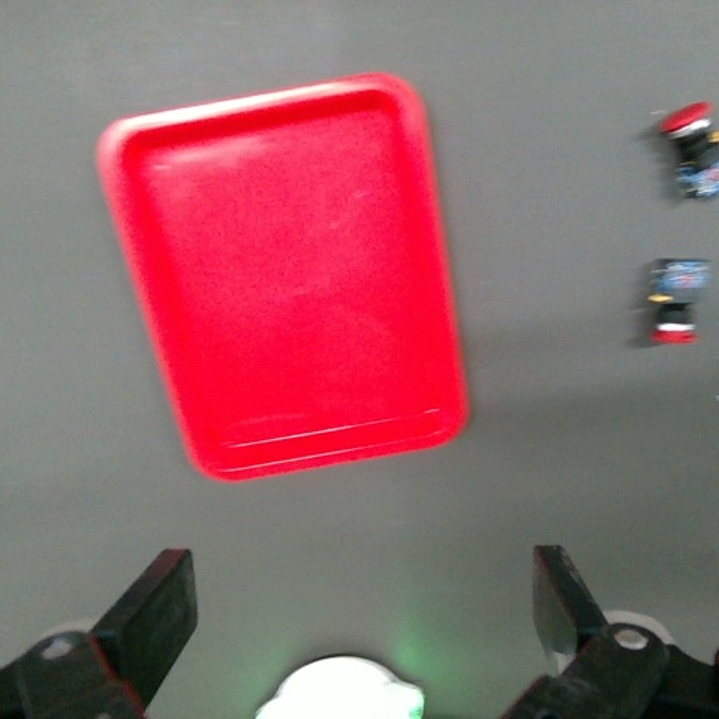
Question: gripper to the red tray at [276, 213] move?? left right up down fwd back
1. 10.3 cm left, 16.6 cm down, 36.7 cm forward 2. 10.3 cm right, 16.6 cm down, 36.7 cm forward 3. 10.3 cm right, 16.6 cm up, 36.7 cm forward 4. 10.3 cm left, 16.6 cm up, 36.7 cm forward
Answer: 4

